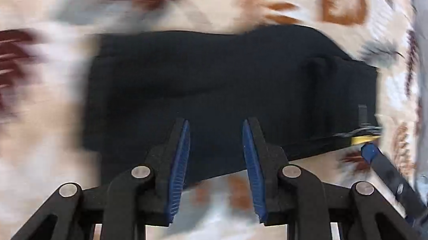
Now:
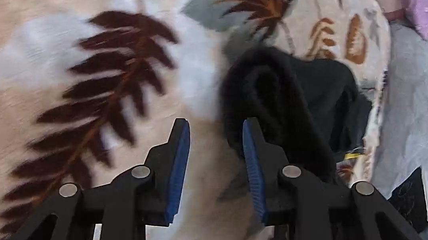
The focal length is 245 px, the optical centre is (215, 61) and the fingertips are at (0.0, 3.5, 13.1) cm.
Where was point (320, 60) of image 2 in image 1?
[264, 28]
